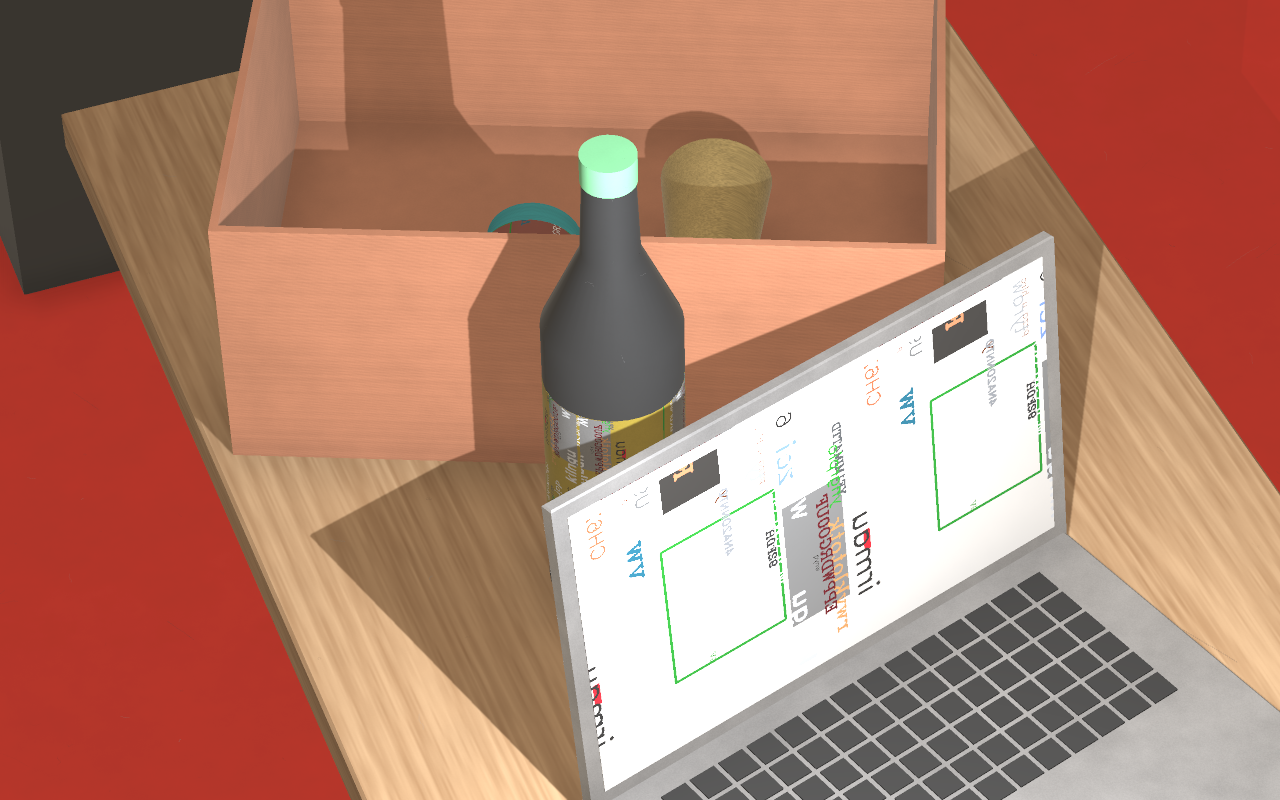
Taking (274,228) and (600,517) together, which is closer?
(600,517)

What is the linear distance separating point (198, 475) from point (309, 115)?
109.6cm

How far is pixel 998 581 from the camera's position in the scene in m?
2.279

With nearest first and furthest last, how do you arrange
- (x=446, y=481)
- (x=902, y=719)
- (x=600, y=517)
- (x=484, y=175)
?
(x=600, y=517) < (x=902, y=719) < (x=446, y=481) < (x=484, y=175)

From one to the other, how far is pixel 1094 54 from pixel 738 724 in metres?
1.948

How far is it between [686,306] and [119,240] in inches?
16.37

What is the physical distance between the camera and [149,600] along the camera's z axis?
3.529 metres

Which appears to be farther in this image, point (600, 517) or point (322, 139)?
point (322, 139)

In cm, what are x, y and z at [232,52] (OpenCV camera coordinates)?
(-36.4, -31.0, 371.0)

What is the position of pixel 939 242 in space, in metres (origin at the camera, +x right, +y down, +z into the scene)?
(0.162, -0.085, 2.245)

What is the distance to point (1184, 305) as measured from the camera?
378.1 centimetres

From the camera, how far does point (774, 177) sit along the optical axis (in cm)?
254.2

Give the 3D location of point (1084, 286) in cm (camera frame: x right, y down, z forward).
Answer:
(26.4, -6.7, 247.1)

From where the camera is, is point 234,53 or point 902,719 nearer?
point 902,719

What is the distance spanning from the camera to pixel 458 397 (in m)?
2.336

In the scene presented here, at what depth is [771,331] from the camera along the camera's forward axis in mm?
2288

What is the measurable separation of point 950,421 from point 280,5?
0.536 m

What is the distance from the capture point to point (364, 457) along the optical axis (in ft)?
7.783

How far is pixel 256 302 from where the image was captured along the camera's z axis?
2294 millimetres

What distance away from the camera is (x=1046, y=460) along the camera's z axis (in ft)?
7.436

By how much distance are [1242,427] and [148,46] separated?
3.353 ft

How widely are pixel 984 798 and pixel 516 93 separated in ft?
2.024

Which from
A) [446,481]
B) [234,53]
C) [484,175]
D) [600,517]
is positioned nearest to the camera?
[600,517]
